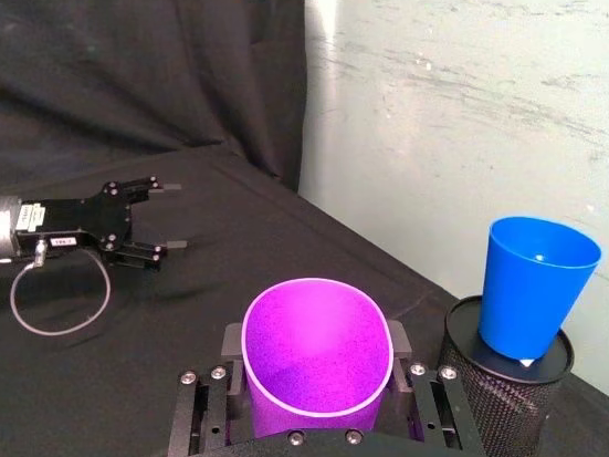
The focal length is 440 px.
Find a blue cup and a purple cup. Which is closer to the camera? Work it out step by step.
Blue cup: at (524, 286), depth ≈ 26.0 cm
Purple cup: at (316, 339), depth ≈ 17.1 cm
Comparison: 17.1 < 26.0
Closer to the camera: purple cup
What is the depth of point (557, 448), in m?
0.333
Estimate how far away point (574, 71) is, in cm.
57.7
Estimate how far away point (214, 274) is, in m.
0.529
